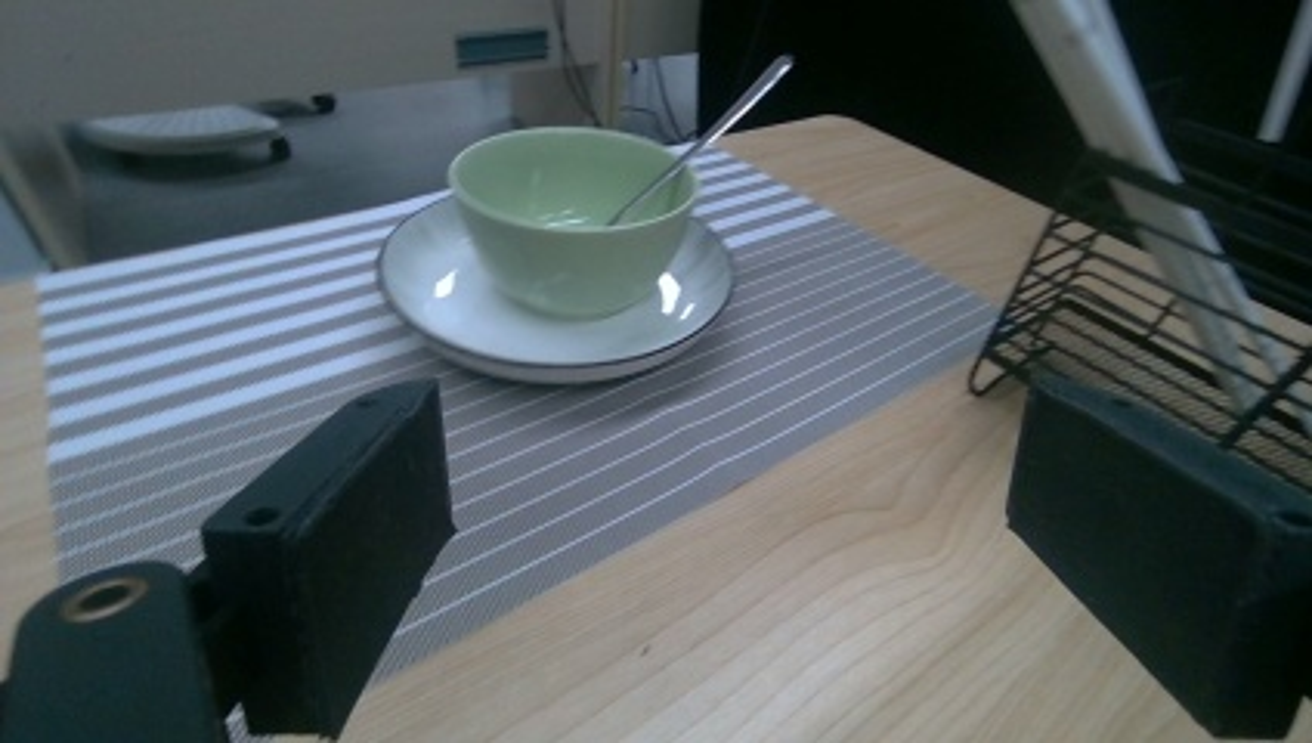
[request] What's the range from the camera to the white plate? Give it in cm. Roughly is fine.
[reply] 33
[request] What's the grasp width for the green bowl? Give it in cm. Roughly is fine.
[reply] 10
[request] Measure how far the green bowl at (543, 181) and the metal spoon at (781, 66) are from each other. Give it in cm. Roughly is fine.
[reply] 14
